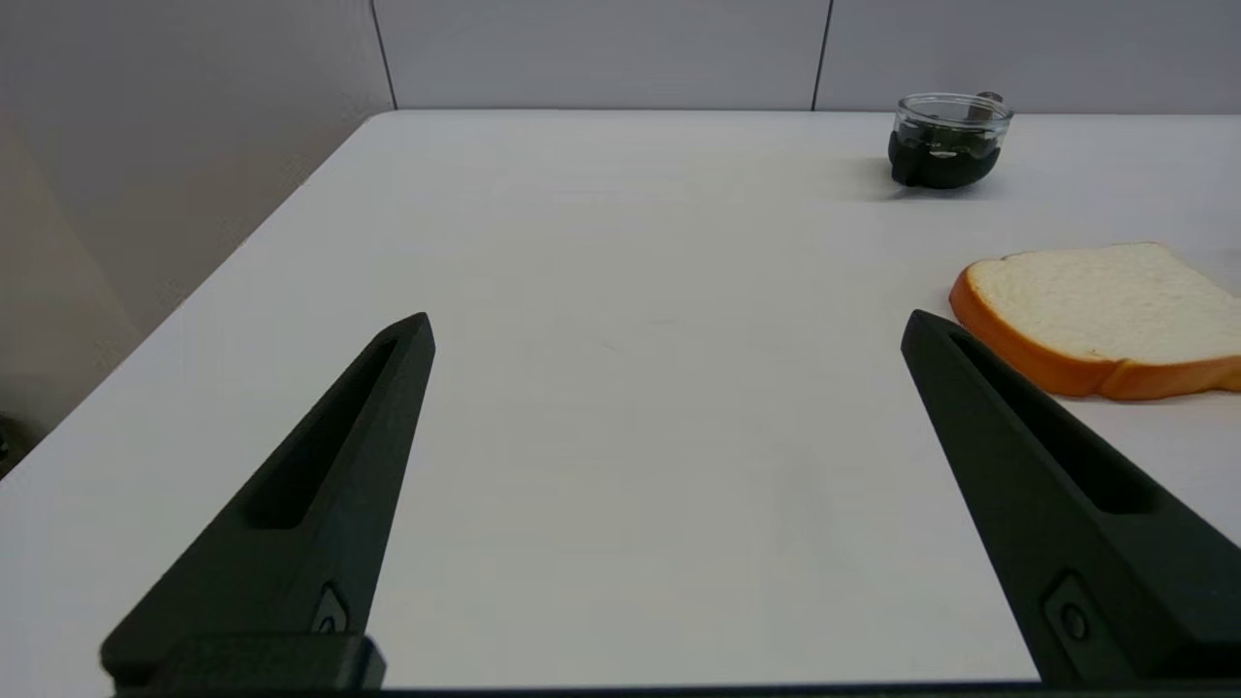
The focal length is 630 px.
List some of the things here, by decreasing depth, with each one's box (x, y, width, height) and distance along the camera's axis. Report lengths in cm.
glass jar: [888, 93, 125, 96], 42.7 cm
bread slice: [950, 243, 291, 156], 30.0 cm

